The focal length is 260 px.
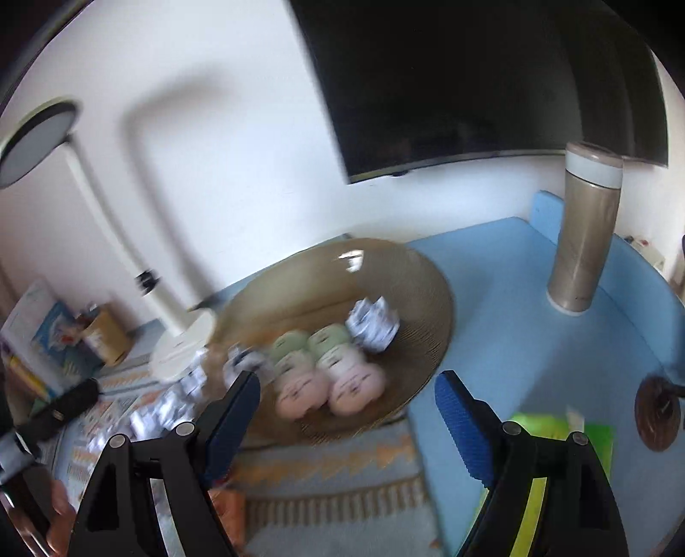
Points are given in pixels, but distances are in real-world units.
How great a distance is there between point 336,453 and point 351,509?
0.193 feet

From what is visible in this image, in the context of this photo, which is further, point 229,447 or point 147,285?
point 147,285

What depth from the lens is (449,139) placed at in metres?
0.242

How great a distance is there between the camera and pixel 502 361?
0.239 meters

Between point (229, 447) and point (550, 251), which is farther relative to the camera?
point (550, 251)

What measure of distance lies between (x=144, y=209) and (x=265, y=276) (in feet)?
0.871

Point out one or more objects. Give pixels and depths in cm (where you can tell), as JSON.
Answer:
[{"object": "dark screen", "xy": [471, 77]}, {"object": "tan bottle", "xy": [582, 231]}, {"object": "brown woven basket", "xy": [420, 300], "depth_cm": 27.1}, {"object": "green packet", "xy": [552, 433], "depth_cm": 12.6}]

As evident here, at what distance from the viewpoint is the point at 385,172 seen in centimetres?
26.7

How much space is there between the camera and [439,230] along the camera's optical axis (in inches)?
17.19

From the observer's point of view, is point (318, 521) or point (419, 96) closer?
point (318, 521)

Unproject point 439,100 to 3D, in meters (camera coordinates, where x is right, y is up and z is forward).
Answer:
(0.102, 0.221, 0.211)

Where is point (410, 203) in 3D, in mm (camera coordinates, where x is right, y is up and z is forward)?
(105, 162, 400)

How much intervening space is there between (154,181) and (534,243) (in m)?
0.635

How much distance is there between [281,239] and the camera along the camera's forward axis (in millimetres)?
416

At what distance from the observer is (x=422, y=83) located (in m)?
0.199

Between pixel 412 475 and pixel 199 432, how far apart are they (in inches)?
7.59

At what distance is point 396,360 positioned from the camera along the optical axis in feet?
0.851

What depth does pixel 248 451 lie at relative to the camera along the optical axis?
0.791ft
